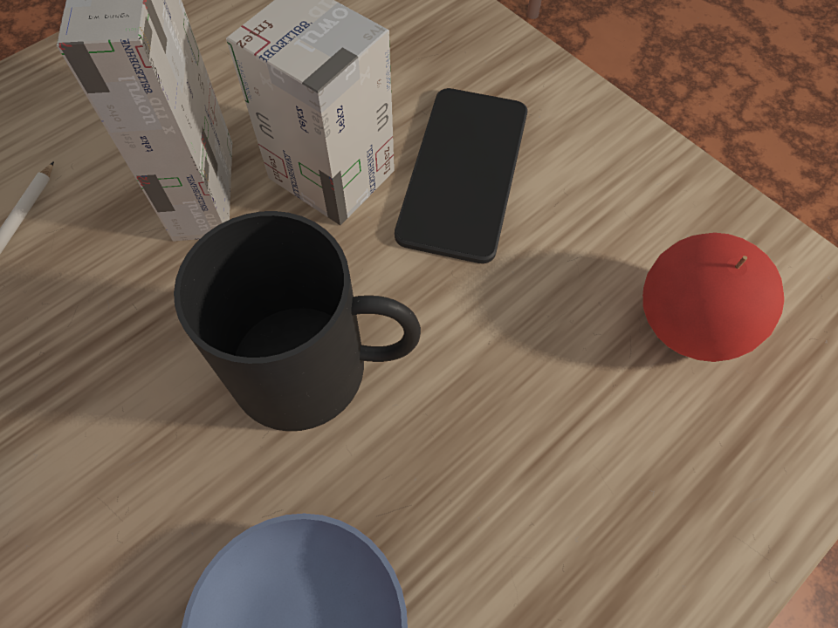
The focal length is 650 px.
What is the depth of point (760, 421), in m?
0.417
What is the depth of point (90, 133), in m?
0.517
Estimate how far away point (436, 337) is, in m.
0.441
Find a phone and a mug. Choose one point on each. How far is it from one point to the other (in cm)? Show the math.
Phone: at (463, 176), depth ~ 49.2 cm
Mug: at (277, 310), depth ~ 44.1 cm
Difference across the image ~ 16.4 cm
Depth difference = 49.2 - 44.1 = 5.1 cm
Distance = sqrt(difference across the image**2 + depth difference**2) = sqrt(16.4**2 + 5.1**2) = 17.2 cm
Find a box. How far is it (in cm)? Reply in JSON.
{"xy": [154, 105], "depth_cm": 35.6}
